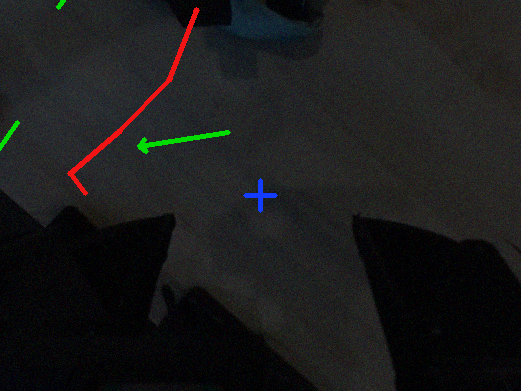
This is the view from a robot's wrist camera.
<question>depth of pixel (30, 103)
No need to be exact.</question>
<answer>449 mm</answer>
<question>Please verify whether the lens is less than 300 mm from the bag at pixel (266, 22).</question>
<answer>No</answer>
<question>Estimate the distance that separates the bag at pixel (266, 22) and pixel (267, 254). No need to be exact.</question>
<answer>247 mm</answer>
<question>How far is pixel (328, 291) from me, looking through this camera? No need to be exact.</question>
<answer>462 mm</answer>
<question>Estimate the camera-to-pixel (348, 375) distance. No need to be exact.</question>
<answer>470 mm</answer>
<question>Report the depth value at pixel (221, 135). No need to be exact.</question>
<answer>449 mm</answer>
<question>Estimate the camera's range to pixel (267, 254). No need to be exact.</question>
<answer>459 mm</answer>
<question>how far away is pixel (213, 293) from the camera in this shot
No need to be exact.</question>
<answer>464 mm</answer>
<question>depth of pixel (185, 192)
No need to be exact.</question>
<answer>455 mm</answer>
